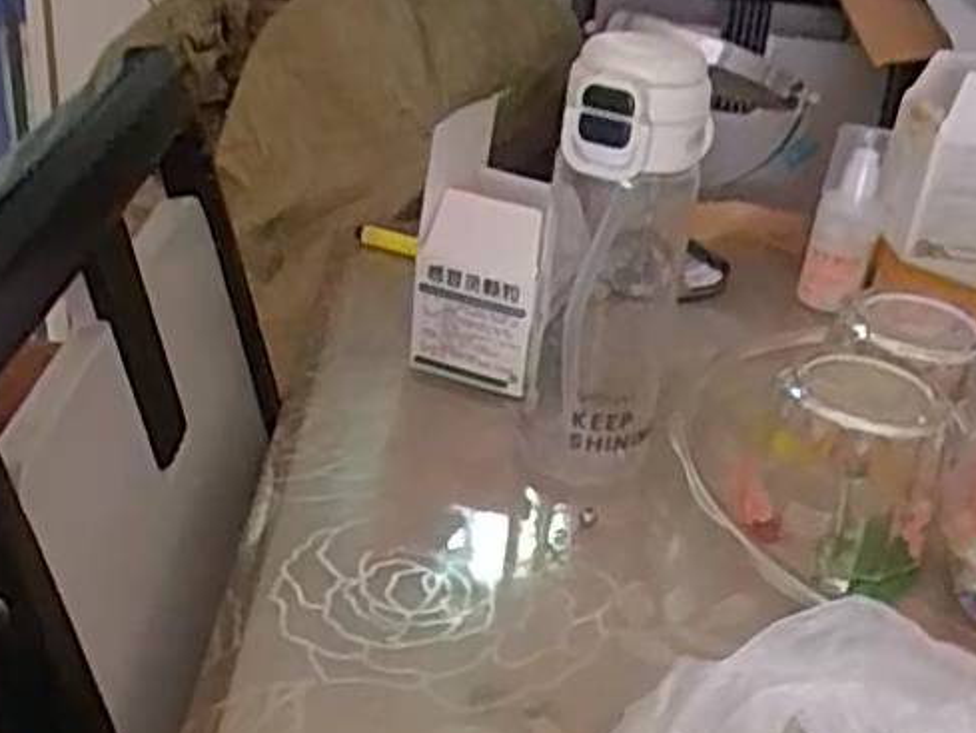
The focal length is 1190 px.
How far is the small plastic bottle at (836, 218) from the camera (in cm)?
87.0
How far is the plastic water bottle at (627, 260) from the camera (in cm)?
60.7
